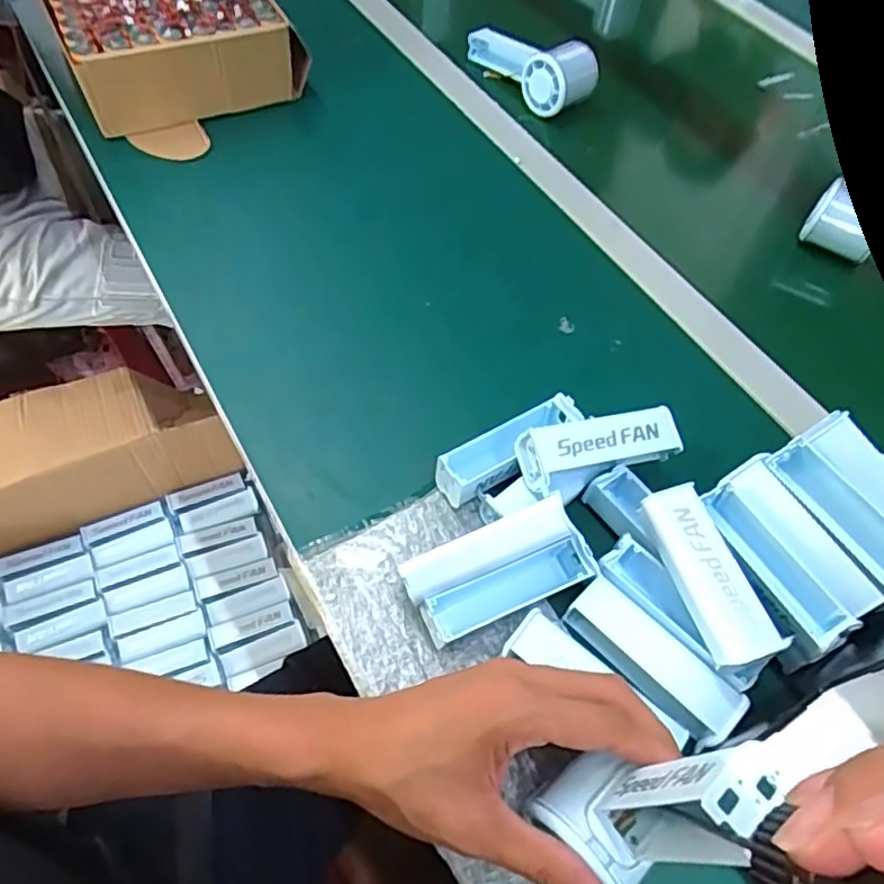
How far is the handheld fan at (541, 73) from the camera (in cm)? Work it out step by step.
Edges: (467, 57), (599, 75)
Physical size ≈ 14.2 cm
Size in the image = √((599 - 467)² + (75 - 57)²) = 133 px
Focal length ≈ 660 px
Depth = focal length × physical size / size in the image = 660 × 14.2 / 133 = 70.5 cm
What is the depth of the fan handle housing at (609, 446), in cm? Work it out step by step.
Edges: (521, 474), (683, 444)
Physical size ≈ 10.3 cm
Size in the image = √((683 - 521)² + (474 - 444)²) = 165 px
Depth = focal length × physical size / size in the image = 660 × 10.3 / 165 = 41.2 cm
